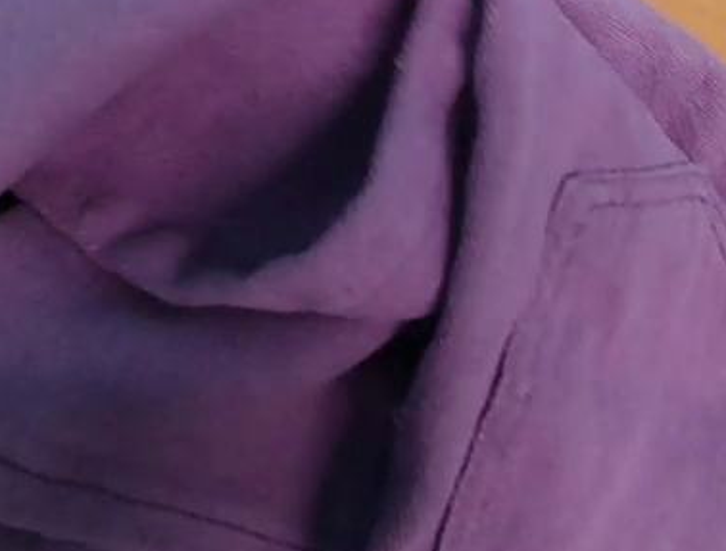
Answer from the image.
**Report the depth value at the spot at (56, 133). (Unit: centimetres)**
About 14.4 cm.

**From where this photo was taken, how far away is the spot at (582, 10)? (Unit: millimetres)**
The spot at (582, 10) sits about 198 mm away.

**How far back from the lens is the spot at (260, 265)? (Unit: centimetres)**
16.6 cm from the camera.

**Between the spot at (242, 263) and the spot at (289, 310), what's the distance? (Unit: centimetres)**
Approximately 1.4 cm.

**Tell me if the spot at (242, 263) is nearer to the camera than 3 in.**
no

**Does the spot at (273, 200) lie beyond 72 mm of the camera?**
yes

